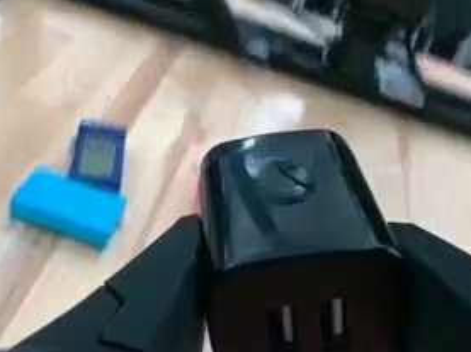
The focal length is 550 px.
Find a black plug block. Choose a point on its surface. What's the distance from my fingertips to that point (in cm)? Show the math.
Where the fingertips would meet: at (293, 238), depth ≈ 10.9 cm
Black plug block: at (308, 293), depth ≈ 8.7 cm
Ahead = object depth - fingertip depth = 8.7 - 10.9 = -2.2 cm
Right of the fingertips ≈ 0.0 cm
Down from the fingertips ≈ 0.5 cm
Straight-line distance = √(ahead² + right² + down²) = √((-2.2)² + 0.0² + 0.5²) = 2.3 cm
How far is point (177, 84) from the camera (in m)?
0.506
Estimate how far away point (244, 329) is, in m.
0.088
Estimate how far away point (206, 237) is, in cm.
9.4
